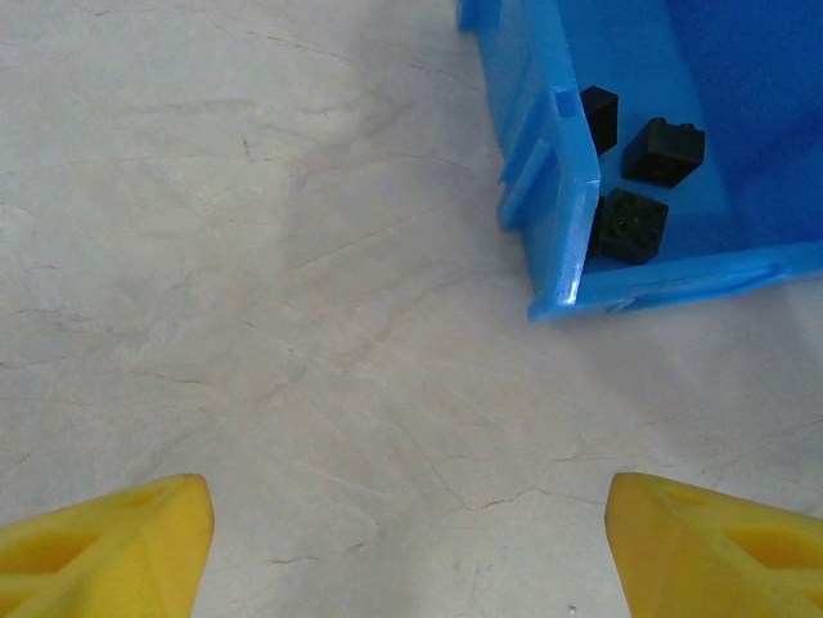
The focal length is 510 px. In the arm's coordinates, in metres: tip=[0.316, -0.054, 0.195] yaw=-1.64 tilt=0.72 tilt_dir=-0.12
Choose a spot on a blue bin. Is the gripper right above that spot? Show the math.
Blue bin: at (729, 67)
Where the gripper would land: (393, 468)
Offset right in the image: about 0.184 m
Offset up in the image: about 0.208 m
Image right, in the arm's axes = (cos(yaw), sin(yaw)) = (cos(-1.64), sin(-1.64)) = (-0.069, -0.998)
Image up, in the arm's axes = (-sin(yaw), cos(yaw)) = (0.998, -0.069)
Move = offset right * image right + offset up * image up = 0.184 * (-0.069, -0.998) + 0.208 * (0.998, -0.069) = (0.195, -0.198) m
New position = tip + move = (0.316, -0.054) + (0.195, -0.198) = (0.511, -0.252) m
Length of the move = sqrt(0.195^2 + (-0.198)^2) = 0.278 m
Lined up (within 0.02 m)? 0.278 >= 0.02, so no
